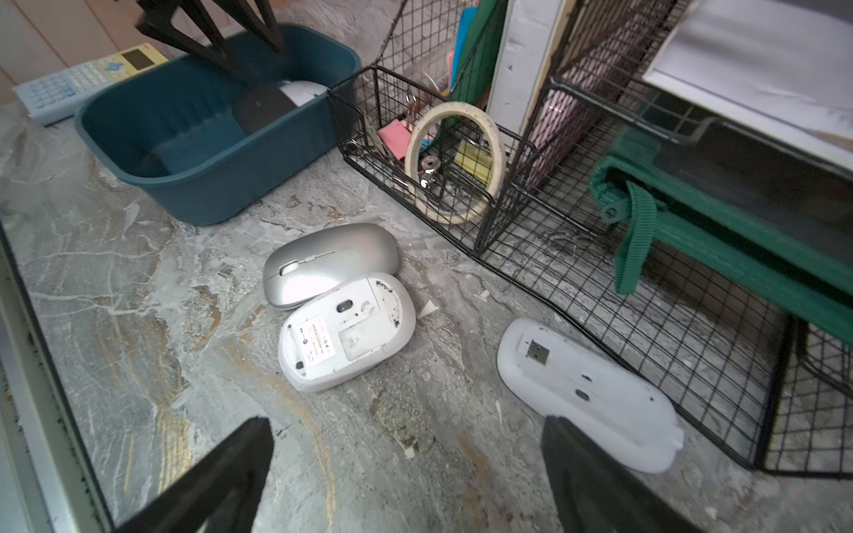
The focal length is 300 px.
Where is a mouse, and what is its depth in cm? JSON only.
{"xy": [336, 254], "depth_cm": 24.3}
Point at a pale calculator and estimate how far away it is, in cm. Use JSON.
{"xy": [102, 71], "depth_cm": 39.2}
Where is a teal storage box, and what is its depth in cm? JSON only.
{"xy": [158, 126], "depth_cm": 31.4}
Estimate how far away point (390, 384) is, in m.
0.216
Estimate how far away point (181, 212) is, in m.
0.263
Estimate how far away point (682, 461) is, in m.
0.193
